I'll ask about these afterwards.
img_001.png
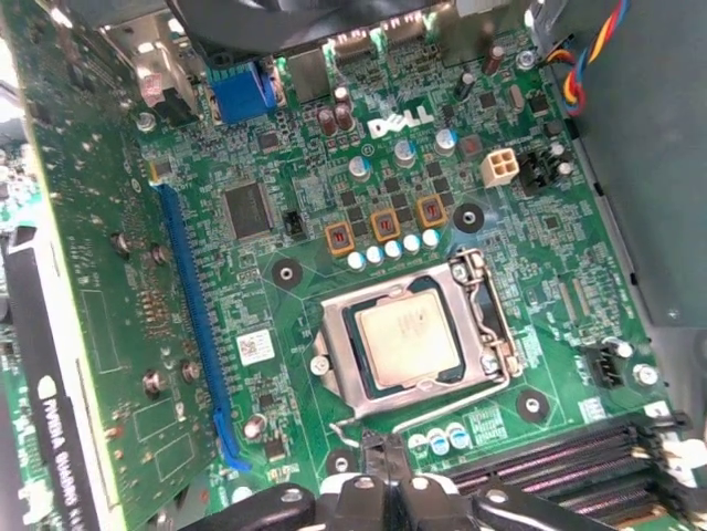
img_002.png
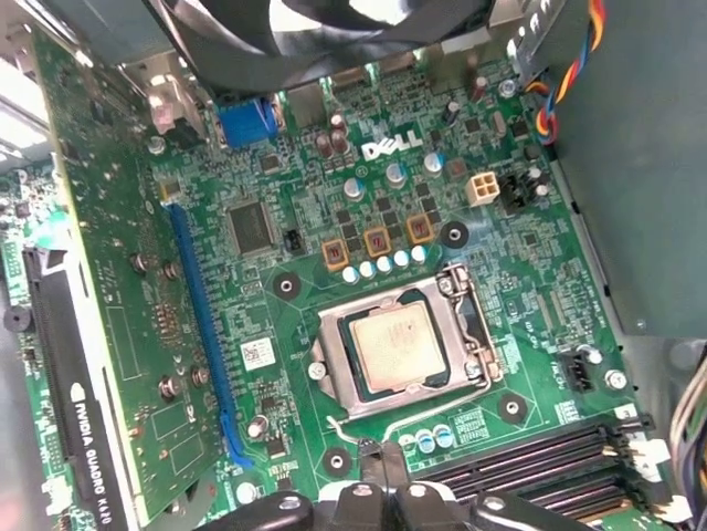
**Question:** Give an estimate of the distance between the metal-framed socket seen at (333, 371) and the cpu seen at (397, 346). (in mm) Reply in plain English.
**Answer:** The distance is about 28 millimeters.

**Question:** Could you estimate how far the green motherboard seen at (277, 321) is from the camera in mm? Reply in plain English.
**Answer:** 187 millimeters.

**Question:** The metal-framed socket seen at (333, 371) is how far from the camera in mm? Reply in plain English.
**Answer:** I'd say 179 millimeters.

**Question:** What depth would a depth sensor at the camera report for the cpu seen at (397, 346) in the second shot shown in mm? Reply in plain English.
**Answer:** It's roughly 177 millimeters from the lens.

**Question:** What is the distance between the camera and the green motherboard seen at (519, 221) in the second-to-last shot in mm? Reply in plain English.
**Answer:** I'd estimate 172 millimeters.

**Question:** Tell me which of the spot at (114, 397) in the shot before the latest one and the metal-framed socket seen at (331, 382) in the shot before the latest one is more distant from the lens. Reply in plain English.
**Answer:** the metal-framed socket seen at (331, 382) in the shot before the latest one

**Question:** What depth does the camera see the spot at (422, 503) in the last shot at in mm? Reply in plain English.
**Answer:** Its depth is about 97 millimeters.

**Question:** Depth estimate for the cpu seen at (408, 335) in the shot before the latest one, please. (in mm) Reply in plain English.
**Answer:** It's 162 millimeters away.

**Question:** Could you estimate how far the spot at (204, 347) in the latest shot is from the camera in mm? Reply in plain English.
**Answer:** It's roughly 175 millimeters from the lens.

